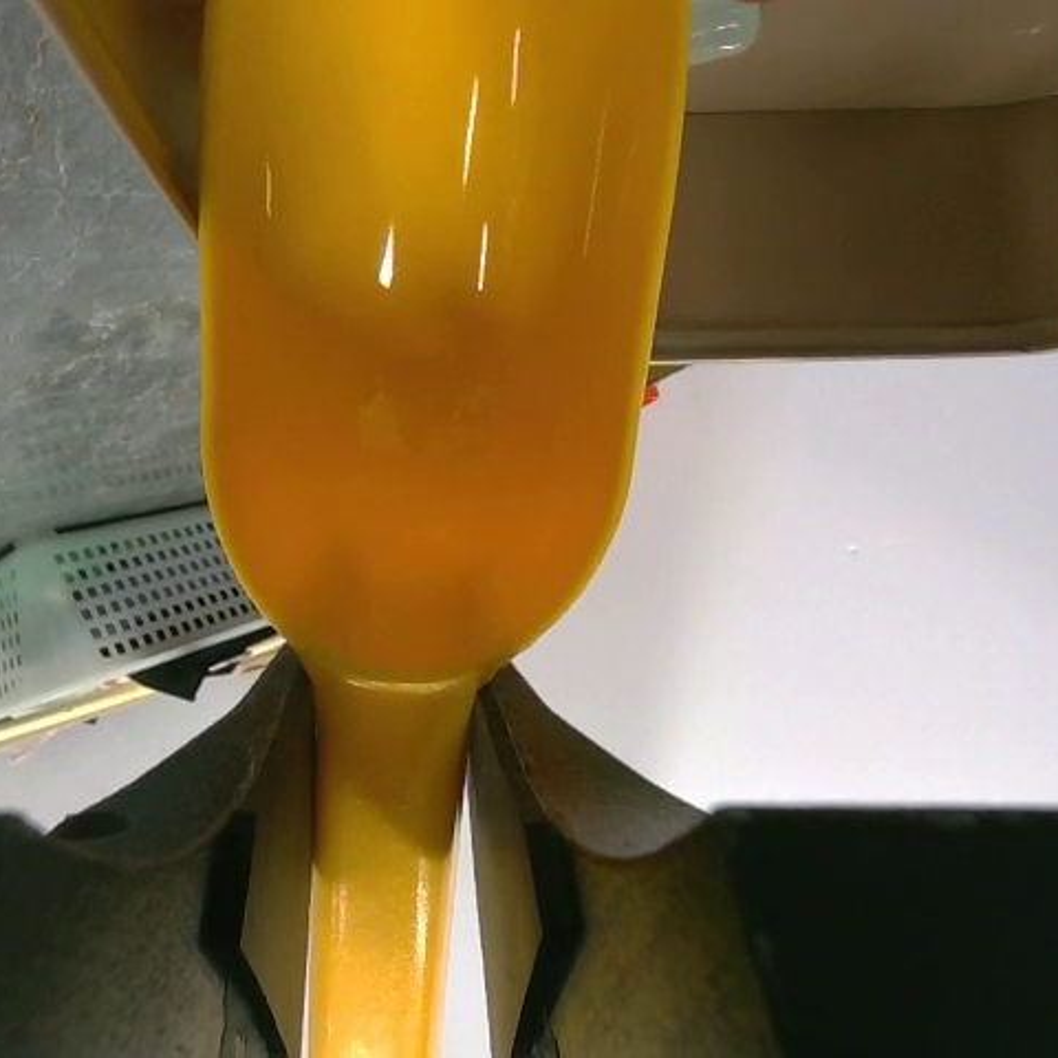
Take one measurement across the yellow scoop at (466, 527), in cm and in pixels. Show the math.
Real size ≈ 4.7 cm
Edge pixels: (221, 527), (613, 527)
Size in pixels = 613 − 221 = 392 px
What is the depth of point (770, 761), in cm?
64.6
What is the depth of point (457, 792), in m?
0.120
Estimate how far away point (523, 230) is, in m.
0.088
